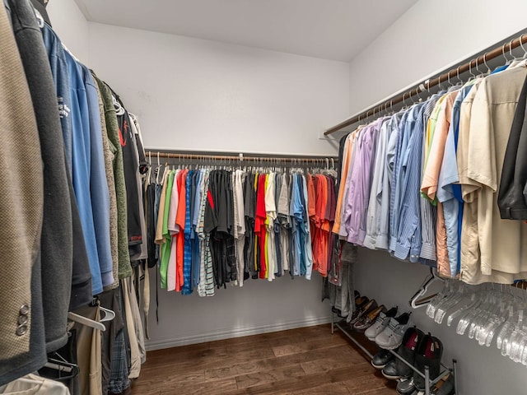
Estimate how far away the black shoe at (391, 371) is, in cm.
151.0
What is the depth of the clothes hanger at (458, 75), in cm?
114.1
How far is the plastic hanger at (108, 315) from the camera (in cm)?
99.3
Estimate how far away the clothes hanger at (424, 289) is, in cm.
124.7
